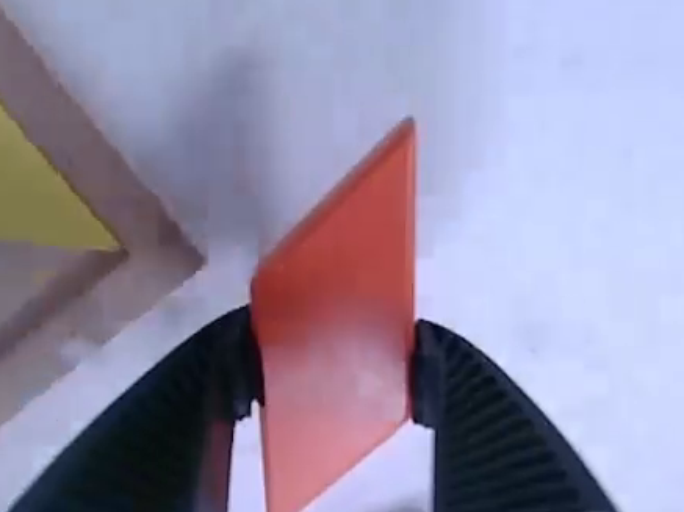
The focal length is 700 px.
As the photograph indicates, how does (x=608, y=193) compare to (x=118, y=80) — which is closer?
(x=118, y=80)

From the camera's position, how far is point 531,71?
0.132 meters

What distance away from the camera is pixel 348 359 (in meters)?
0.122

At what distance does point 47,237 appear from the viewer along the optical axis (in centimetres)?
12.4

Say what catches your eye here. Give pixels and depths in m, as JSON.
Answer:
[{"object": "orange parallelogram", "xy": [343, 243], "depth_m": 0.111}]

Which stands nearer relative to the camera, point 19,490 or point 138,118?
point 138,118

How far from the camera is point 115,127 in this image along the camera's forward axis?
0.124m

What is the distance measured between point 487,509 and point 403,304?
0.042 meters

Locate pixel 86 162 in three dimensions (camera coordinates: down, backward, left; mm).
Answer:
(-16, -118, 43)

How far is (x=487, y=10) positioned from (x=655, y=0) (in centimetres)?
3.3

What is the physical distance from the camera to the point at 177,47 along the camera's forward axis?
12.2 cm

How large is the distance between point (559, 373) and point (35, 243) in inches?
4.35

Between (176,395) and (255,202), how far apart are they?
0.147ft

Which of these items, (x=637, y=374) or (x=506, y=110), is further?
(x=637, y=374)

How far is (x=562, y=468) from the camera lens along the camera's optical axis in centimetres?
8.8

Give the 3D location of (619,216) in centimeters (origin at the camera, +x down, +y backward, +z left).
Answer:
(-0.8, -14.6, -5.7)

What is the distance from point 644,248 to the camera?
0.149 meters

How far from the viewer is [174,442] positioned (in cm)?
9.3
